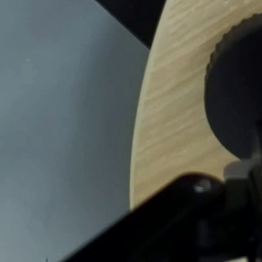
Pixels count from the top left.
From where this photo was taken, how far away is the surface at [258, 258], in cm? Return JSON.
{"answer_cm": 10.4}
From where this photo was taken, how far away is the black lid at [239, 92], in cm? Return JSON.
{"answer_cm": 19.5}
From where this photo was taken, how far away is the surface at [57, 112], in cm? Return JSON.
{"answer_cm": 55.8}
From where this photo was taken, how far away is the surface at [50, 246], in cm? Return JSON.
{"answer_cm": 42.1}
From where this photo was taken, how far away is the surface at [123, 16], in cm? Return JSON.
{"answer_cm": 95.0}
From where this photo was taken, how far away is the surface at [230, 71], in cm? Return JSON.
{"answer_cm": 19.3}
